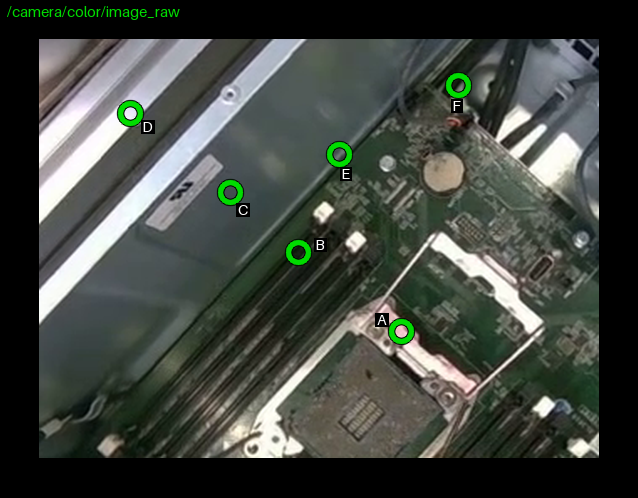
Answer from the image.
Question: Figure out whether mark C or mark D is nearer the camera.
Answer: The nearer one is mark C.

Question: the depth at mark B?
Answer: Somewhere near 32.5 centimetres.

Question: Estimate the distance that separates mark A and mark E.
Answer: approx 9.0 centimetres

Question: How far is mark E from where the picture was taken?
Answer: About 32.6 centimetres from the camera.

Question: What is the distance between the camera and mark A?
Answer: Looks like 31.1 centimetres.

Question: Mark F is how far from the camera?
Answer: 34.5 centimetres, roughly.

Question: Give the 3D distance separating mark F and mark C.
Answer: 15.2 centimetres or so.

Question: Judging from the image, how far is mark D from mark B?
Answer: It comes to 11.9 centimetres.

